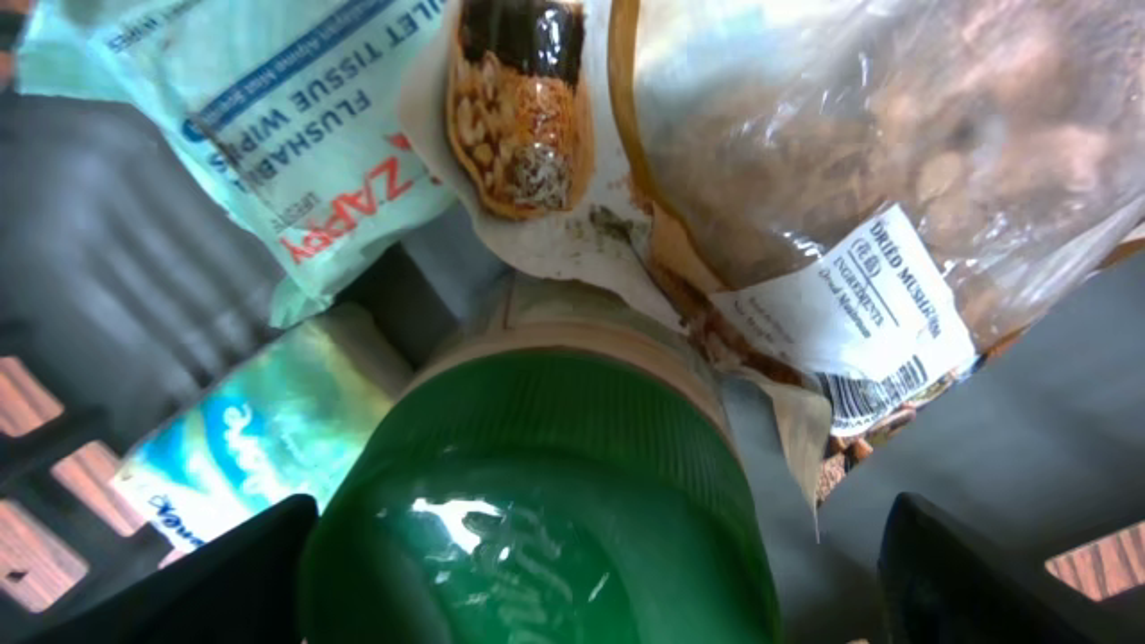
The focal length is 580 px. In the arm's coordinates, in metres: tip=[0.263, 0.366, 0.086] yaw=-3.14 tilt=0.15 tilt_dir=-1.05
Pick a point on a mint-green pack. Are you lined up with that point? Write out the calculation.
Mint-green pack: pixel (260, 79)
Where the gripper would land: (582, 427)
Offset right in the picture ≈ -0.062 m
Offset up in the picture ≈ 0.071 m
Picture right, in the arm's axes = (cos(yaw), sin(yaw)) = (cos(-3.14), sin(-3.14)) = (-1.000, -0.002)
Picture up, in the arm's axes = (-sin(yaw), cos(yaw)) = (0.002, -1.000)
Move = offset right · picture right + offset up · picture up = -0.062 · (-1.000, -0.002) + 0.071 · (0.002, -1.000) = (0.062, -0.071) m
Target = tip + move = (0.263, 0.366) + (0.062, -0.071) = (0.325, 0.295) m
Length of the move = √(0.062² + (-0.071)²) = 0.094 m
Lined up (within 0.02 m)? 0.094 ≥ 0.02, so no
